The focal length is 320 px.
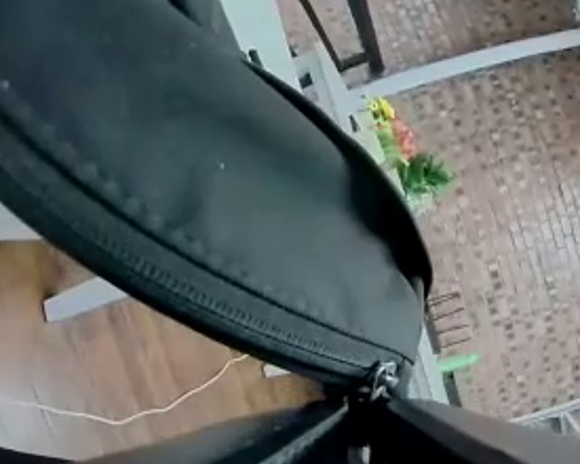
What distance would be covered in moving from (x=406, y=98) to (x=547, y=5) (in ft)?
3.831

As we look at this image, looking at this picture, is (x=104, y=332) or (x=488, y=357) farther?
(x=488, y=357)

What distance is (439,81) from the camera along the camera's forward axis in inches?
64.01

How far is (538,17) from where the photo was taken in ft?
4.507

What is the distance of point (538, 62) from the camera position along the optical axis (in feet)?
4.544

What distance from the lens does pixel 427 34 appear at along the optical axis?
1.655 metres

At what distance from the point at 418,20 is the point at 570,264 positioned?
1755mm

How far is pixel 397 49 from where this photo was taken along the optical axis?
1727 millimetres

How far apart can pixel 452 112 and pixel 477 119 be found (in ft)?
0.495

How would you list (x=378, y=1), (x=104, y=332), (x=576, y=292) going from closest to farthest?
(x=104, y=332)
(x=576, y=292)
(x=378, y=1)

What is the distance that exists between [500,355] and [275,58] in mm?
1874

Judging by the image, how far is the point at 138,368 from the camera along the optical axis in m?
0.936

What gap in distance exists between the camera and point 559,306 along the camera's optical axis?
1351 millimetres

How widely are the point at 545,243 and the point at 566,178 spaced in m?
0.403

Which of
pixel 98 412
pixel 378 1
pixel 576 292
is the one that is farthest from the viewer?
pixel 378 1

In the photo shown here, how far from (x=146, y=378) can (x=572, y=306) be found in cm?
207.3

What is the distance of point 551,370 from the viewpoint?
1.356m

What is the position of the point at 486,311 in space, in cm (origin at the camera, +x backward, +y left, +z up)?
(-152.5, -108.5, -45.0)

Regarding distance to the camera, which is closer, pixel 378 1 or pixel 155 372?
pixel 155 372

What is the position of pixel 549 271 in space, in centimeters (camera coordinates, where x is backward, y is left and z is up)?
(-138.1, -142.3, -21.2)

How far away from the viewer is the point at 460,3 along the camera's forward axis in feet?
5.138

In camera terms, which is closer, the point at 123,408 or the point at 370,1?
the point at 123,408

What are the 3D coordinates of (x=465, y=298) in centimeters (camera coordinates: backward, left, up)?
(-157.3, -96.8, -37.6)
